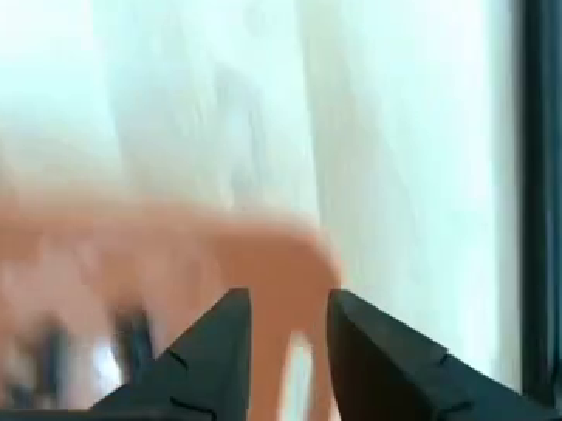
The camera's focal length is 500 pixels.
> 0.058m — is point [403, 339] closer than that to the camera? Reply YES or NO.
NO
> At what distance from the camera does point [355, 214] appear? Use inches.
10.5in
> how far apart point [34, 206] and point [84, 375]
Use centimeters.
7.4cm
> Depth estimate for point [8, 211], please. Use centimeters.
18.1cm
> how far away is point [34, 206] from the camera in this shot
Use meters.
0.186m
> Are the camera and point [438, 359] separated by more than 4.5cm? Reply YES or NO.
YES
